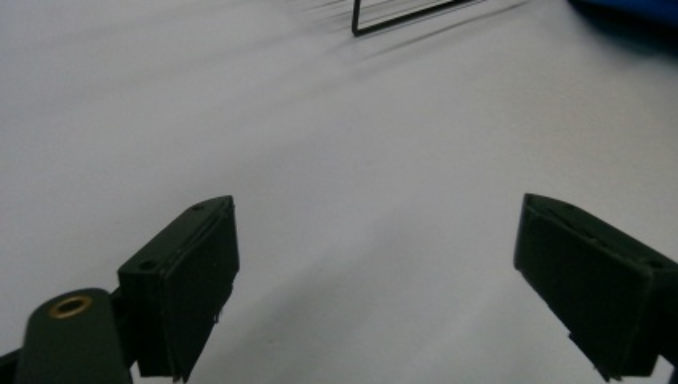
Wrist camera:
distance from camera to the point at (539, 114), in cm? 21.8 centimeters
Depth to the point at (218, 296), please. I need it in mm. 81 millimeters
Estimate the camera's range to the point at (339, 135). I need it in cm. 19.0 centimeters
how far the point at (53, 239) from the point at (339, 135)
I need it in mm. 136 millimeters
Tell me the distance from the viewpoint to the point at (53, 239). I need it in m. 0.139 meters
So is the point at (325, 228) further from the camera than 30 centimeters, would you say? No
